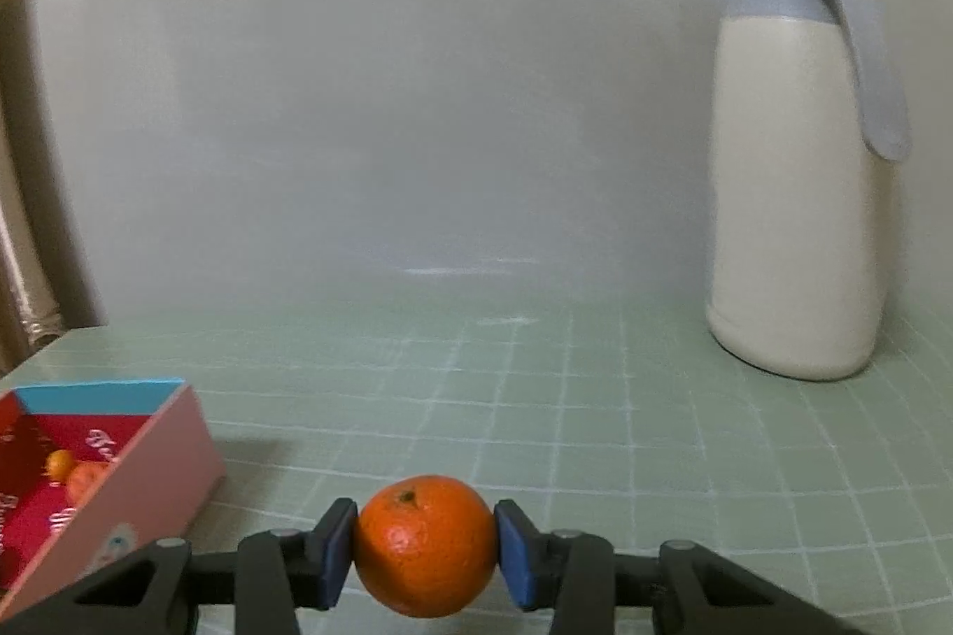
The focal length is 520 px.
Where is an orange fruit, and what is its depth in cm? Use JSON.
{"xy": [425, 539], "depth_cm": 11.2}
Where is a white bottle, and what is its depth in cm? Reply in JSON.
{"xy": [809, 129], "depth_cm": 18.2}
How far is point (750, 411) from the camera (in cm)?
23.7
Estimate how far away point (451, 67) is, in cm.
34.1
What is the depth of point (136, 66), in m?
0.409
